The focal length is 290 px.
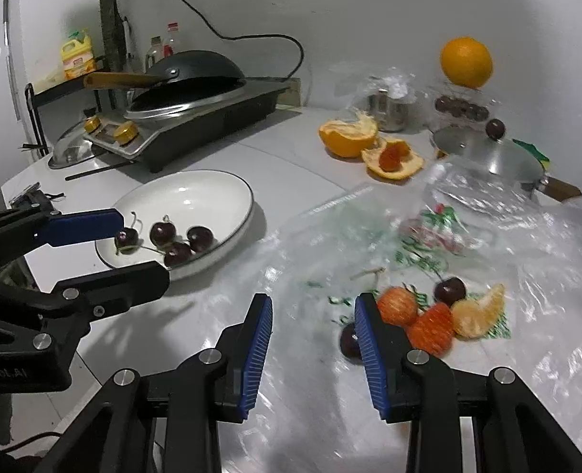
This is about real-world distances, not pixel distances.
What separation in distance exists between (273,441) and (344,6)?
751mm

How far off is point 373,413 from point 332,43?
71.0 cm

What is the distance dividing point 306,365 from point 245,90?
1.719 feet

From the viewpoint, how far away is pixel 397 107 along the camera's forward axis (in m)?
0.494

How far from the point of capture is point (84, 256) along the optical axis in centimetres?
29.6

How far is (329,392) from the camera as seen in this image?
17.7 cm

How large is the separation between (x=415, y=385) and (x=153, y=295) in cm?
11.2

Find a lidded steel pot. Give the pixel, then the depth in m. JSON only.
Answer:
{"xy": [489, 155], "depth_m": 0.315}

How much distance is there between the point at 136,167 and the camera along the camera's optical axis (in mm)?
481

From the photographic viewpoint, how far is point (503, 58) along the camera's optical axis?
394 millimetres

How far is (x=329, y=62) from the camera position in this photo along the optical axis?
61.5 cm

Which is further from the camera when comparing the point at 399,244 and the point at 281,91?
the point at 281,91

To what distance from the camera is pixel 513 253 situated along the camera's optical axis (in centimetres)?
19.5

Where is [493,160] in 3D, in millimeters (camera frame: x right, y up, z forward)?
(269, 100, 313)

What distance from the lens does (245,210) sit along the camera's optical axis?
293 mm

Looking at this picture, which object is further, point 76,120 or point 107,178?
point 76,120

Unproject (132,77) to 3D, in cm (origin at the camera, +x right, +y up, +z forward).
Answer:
(-29.6, 28.2, 41.9)

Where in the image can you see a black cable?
[223,37]

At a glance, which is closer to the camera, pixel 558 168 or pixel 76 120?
pixel 558 168
